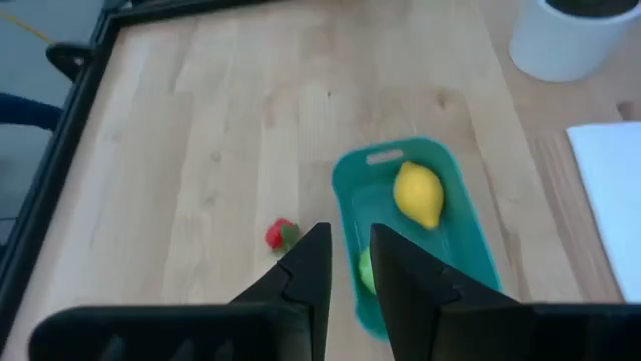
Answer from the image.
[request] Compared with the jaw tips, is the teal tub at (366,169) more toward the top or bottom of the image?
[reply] The teal tub at (366,169) is nearer the top of the image than the jaw tips.
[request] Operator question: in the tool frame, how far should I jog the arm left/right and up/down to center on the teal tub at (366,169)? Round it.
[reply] It's 3 cm right and 4 cm down in the gripper's frame.
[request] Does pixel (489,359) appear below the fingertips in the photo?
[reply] Yes.
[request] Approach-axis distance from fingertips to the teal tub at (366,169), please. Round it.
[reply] 20 cm forward.
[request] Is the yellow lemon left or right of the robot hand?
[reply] Going by the photo, right.
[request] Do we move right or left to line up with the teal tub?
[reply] For the teal tub, it's right.
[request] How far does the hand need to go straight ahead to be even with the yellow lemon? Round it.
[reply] 17 cm more.
